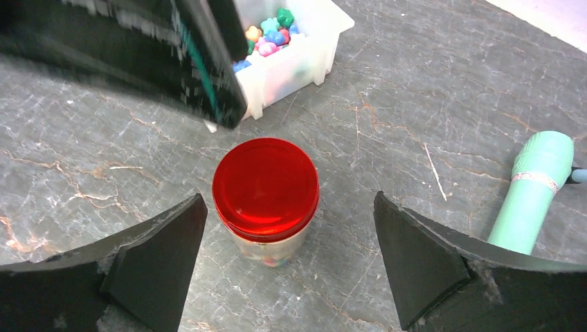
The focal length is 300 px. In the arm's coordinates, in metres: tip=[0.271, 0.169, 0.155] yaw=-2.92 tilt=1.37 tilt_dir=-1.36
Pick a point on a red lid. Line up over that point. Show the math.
Red lid: pixel (266, 187)
Going straight down, the gripper lands at: (287, 214)
Offset right in the picture ≈ -0.013 m
Offset up in the picture ≈ 0.016 m
Picture right, in the arm's axes = (cos(yaw), sin(yaw)) = (cos(-2.92), sin(-2.92)) = (-0.976, -0.220)
Picture up, in the arm's axes = (-sin(yaw), cos(yaw)) = (0.220, -0.976)
Move = offset right × picture right + offset up × picture up = -0.013 × (-0.976, -0.220) + 0.016 × (0.220, -0.976) = (0.016, -0.013) m
Goal = tip + move = (0.271, 0.169) + (0.016, -0.013) = (0.287, 0.156) m
Distance to move = √(0.016² + (-0.013)²) = 0.021 m
Already lined up (within 0.02 m)? 0.021 ≥ 0.02, so no
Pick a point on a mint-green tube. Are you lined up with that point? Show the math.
Mint-green tube: pixel (543, 162)
Going straight down, the gripper lands at: (287, 214)
Offset right in the picture ≈ 0.250 m
Offset up in the picture ≈ 0.082 m
Picture right, in the arm's axes = (cos(yaw), sin(yaw)) = (cos(-2.92), sin(-2.92)) = (-0.976, -0.220)
Picture up, in the arm's axes = (-sin(yaw), cos(yaw)) = (0.220, -0.976)
Move = offset right × picture right + offset up × picture up = 0.250 × (-0.976, -0.220) + 0.082 × (0.220, -0.976) = (-0.226, -0.135) m
Goal = tip + move = (0.271, 0.169) + (-0.226, -0.135) = (0.045, 0.034) m
Distance to move = √((-0.226)² + (-0.135)²) = 0.263 m
Lined up (within 0.02 m)? 0.263 ≥ 0.02, so no
